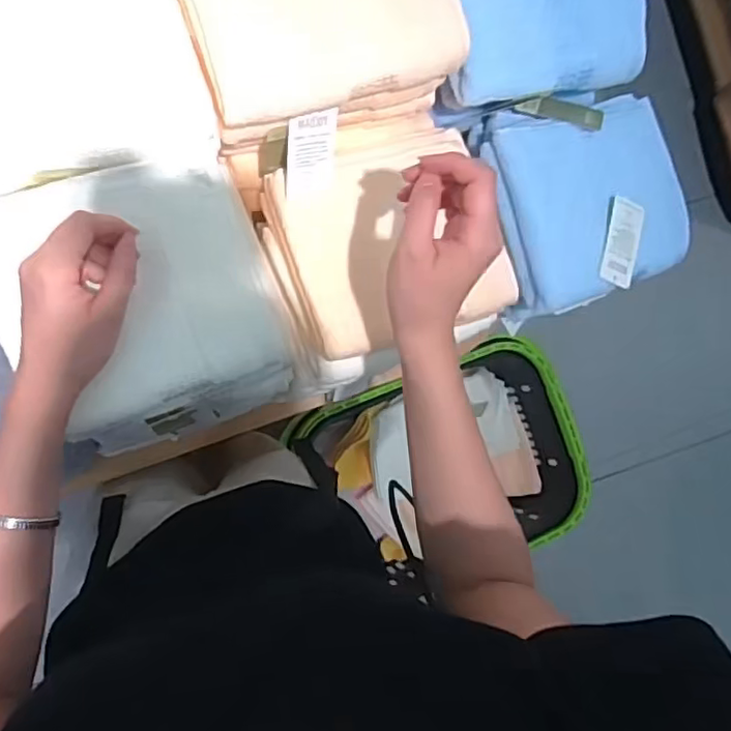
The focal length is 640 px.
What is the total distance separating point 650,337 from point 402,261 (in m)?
1.76

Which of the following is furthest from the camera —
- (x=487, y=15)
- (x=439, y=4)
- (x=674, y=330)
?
(x=674, y=330)

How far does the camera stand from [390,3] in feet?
1.51

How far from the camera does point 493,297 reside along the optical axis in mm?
568

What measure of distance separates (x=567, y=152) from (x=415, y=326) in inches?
10.81

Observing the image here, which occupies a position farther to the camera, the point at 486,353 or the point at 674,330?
the point at 674,330

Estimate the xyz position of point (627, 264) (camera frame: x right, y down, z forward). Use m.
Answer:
(0.236, -0.091, 0.617)

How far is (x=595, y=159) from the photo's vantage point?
61.0 centimetres

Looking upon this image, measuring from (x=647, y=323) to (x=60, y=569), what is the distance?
1766mm

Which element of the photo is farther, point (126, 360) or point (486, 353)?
point (486, 353)

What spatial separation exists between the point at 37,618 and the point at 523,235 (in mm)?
492

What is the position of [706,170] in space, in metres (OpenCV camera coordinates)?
(0.888, -0.512, 1.821)

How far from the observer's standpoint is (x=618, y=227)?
2.015 feet

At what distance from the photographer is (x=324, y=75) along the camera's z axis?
452 millimetres

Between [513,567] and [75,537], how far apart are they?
52.6cm

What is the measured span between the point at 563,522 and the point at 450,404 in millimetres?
817

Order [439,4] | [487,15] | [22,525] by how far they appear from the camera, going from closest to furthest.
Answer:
[22,525]
[439,4]
[487,15]

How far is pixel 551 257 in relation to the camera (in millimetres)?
593

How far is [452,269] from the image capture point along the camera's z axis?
16.15 inches

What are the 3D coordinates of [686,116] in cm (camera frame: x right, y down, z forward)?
(85.7, -67.0, 186.4)

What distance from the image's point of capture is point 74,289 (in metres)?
0.37

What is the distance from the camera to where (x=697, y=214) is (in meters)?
1.90

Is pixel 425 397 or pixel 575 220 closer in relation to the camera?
pixel 425 397
